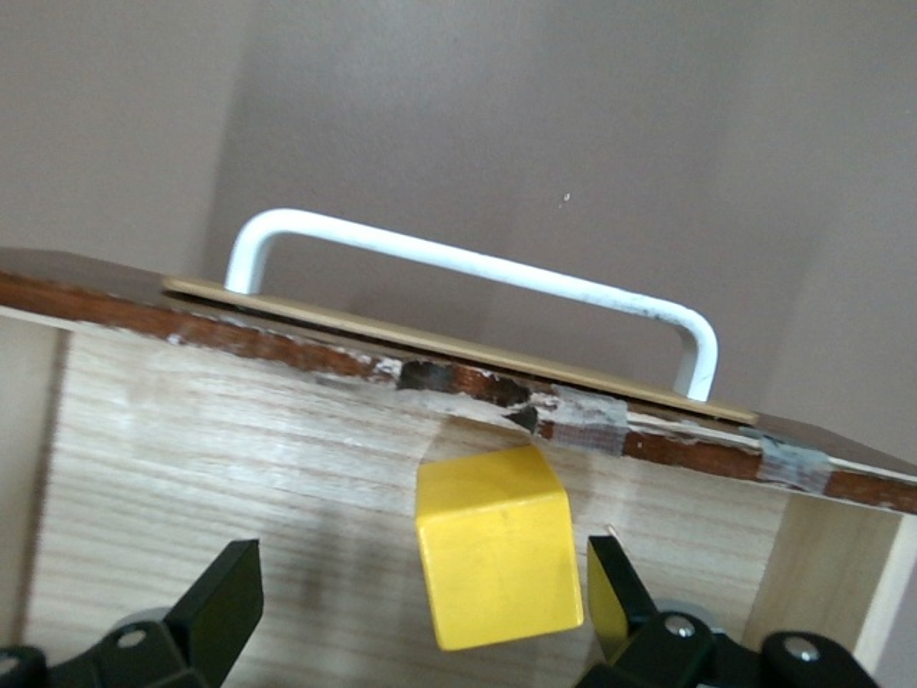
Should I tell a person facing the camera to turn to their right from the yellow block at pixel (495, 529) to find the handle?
yes
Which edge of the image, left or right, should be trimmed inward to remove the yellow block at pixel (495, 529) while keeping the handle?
right
